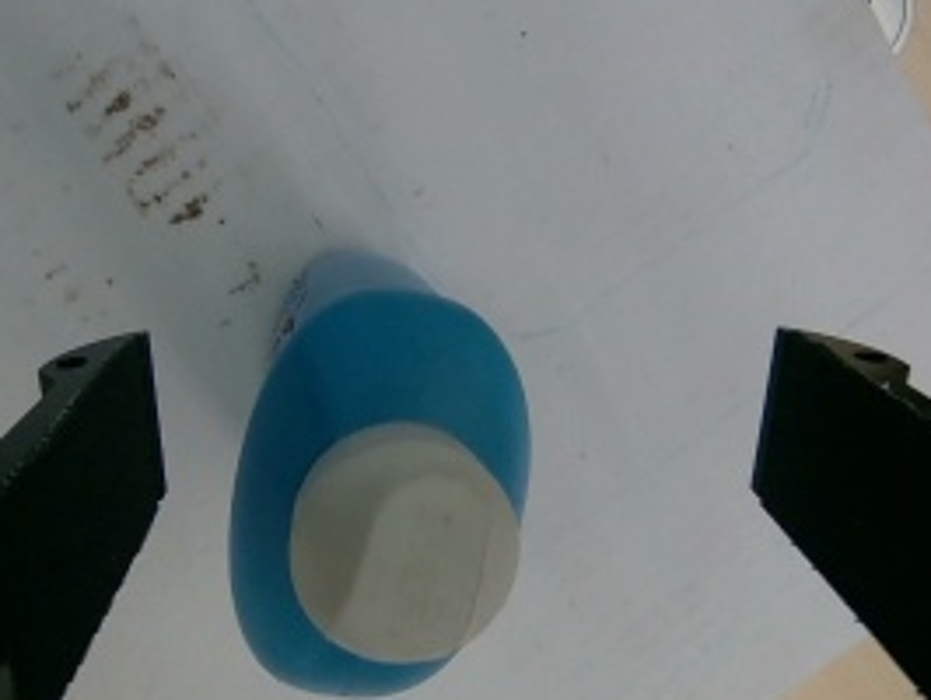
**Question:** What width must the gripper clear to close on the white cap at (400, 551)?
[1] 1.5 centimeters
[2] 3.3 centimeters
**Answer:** 2

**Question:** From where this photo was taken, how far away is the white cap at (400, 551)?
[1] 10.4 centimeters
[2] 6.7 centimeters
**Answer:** 1

